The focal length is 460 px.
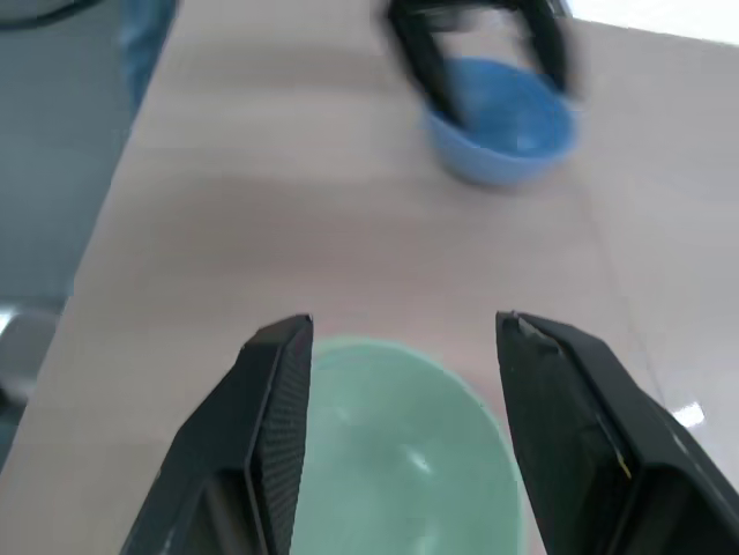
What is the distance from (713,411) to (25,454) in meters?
0.426

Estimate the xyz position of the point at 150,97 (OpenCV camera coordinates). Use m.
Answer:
(-0.176, -0.148, 0.374)

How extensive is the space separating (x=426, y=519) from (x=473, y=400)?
7.0cm

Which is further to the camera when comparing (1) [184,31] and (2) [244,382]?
(1) [184,31]

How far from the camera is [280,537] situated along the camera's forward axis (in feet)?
0.216

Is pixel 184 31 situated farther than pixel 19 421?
Yes

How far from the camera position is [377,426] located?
25.5 centimetres

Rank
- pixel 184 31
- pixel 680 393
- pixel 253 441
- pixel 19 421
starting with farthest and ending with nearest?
pixel 184 31, pixel 680 393, pixel 19 421, pixel 253 441

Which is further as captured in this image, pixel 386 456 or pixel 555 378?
pixel 386 456

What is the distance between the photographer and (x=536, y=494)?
0.260 feet

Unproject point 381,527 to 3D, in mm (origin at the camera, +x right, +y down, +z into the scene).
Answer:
(10, 132, 238)

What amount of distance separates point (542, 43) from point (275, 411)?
28.5 cm

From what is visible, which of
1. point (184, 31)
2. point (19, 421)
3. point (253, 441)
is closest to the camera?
point (253, 441)

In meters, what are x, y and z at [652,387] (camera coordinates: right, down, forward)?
(0.203, 0.078, 0.316)

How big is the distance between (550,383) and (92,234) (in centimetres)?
31.6

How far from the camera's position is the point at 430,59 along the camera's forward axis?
0.819ft

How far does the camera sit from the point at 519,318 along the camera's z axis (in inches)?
3.60

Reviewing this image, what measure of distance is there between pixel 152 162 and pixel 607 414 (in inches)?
13.90

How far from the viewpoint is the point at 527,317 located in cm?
9.0

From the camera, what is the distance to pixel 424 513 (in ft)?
0.778

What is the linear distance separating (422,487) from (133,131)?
328mm

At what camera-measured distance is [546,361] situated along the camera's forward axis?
7.6cm

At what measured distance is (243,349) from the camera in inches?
3.06
